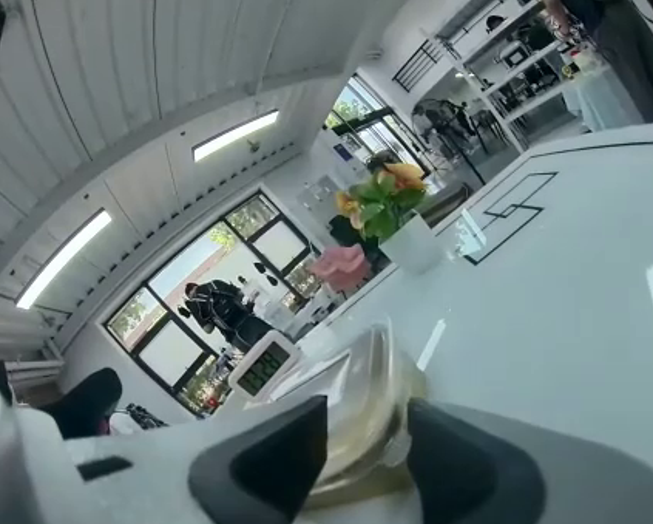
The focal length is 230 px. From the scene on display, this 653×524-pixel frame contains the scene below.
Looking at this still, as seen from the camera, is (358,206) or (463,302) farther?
(358,206)

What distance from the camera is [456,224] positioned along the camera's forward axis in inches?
12.61

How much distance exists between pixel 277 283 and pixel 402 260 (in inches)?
153.21

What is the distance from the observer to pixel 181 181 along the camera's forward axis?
9.774 ft

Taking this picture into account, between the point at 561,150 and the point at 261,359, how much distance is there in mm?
579

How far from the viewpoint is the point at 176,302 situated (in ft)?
11.46

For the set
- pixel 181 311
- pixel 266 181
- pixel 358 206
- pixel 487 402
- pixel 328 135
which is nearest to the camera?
pixel 487 402

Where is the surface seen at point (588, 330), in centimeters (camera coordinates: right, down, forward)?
(12.6, 3.0, 6.7)

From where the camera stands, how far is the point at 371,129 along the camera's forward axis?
18.109 feet

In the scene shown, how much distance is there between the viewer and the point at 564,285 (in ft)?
0.32

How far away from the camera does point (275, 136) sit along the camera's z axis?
3.90 meters

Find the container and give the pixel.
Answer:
(360, 410)

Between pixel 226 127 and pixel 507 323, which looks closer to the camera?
pixel 507 323

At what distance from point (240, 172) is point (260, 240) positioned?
1269 mm

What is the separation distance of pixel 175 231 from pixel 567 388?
4.26m

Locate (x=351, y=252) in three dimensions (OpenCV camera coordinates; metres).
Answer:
(0.331, -0.129, 3.187)

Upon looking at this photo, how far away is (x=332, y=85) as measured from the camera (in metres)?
3.27

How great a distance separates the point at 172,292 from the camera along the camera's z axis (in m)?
3.50
